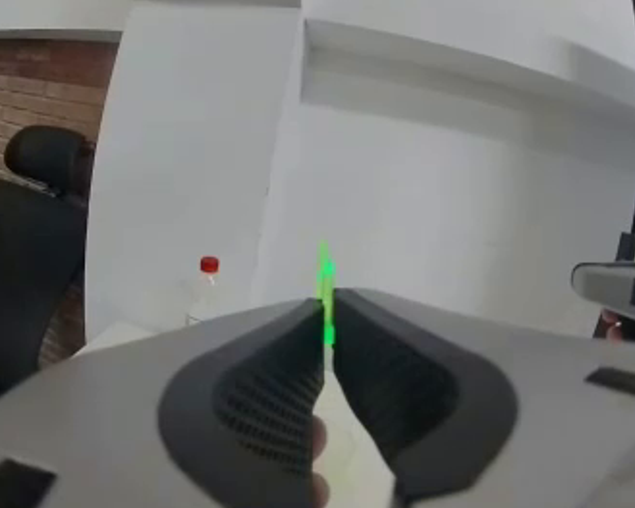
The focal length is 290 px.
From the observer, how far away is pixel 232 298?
0.573 meters

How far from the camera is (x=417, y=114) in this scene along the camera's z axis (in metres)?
0.660

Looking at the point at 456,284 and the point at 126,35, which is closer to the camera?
the point at 126,35

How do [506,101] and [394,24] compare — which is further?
[506,101]

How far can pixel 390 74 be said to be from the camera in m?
0.629

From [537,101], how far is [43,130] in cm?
147.6

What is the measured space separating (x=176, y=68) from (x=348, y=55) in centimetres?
42.3

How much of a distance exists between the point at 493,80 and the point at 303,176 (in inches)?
22.40

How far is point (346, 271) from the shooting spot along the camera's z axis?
0.768 meters

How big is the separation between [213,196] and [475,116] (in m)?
0.687

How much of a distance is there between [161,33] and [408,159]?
655 millimetres

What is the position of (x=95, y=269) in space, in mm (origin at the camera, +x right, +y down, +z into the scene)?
(-489, 64, 574)

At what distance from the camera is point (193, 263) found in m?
0.558

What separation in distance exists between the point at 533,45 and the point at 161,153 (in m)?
0.864

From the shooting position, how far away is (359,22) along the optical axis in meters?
0.451

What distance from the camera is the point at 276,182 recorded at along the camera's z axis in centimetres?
59.7

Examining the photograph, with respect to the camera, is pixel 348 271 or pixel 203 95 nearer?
pixel 203 95

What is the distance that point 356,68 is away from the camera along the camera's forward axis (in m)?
0.623

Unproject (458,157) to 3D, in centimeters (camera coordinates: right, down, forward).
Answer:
(37.4, -23.4, 69.3)

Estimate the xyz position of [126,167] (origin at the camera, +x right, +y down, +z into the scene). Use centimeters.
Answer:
(-39.4, -15.6, 51.1)

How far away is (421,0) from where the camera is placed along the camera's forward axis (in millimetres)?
434
